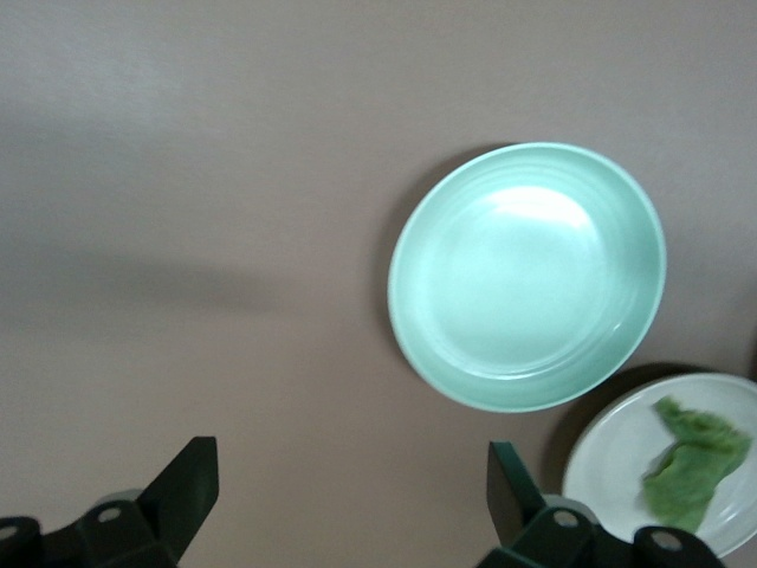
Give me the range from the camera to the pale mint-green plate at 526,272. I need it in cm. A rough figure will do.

About 34 cm from the camera.

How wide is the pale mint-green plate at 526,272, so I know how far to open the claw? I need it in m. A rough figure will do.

That'd be about 0.19 m.

